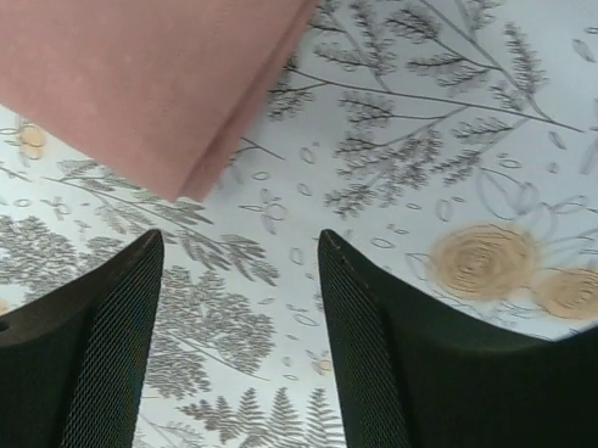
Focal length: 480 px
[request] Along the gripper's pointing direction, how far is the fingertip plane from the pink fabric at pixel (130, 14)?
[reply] Approx. 6.8 cm.
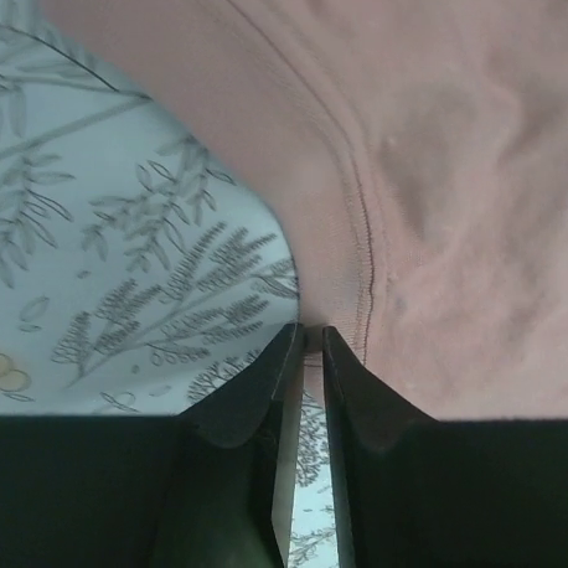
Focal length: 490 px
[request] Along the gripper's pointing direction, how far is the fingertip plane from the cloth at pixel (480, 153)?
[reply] Approx. 3.0 cm.
